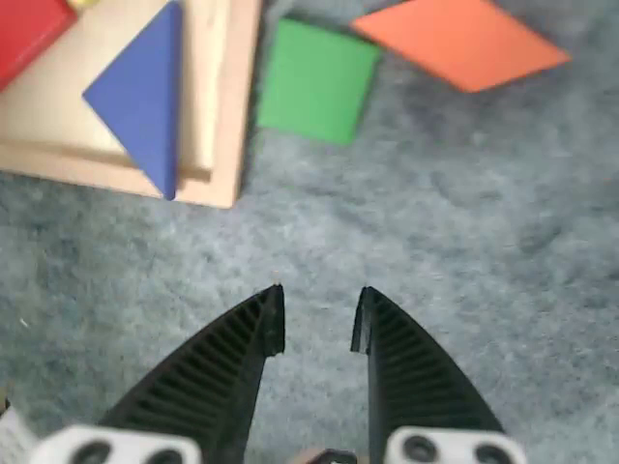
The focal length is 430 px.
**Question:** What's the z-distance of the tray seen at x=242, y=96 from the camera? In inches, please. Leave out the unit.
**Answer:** 6

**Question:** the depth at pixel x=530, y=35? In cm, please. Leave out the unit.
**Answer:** 15

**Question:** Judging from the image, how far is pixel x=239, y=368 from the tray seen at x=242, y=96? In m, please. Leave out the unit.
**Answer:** 0.10

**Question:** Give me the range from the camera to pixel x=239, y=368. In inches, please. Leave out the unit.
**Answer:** 4

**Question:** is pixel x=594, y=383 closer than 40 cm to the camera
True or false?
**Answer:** True

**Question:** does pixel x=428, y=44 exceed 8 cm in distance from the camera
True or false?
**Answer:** True

